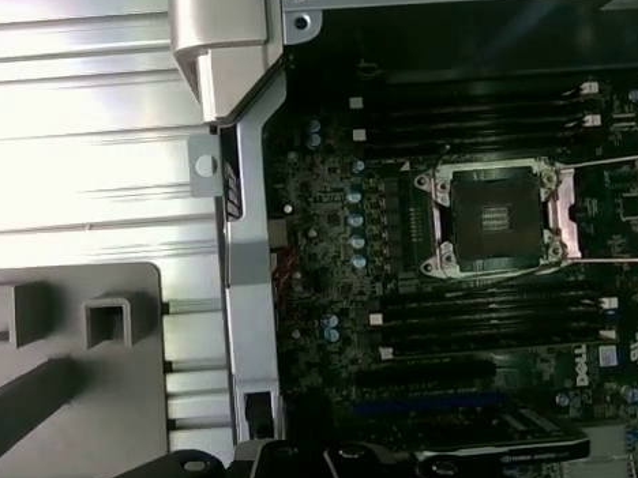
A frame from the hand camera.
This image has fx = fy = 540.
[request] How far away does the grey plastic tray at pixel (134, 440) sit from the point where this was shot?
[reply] 0.353 m
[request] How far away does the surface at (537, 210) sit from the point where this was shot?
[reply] 0.360 m
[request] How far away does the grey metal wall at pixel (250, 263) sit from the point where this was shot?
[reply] 0.203 m
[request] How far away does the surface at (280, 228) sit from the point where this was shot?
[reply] 0.317 m
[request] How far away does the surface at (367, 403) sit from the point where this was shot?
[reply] 0.350 m
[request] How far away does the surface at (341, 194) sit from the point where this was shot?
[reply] 0.350 m
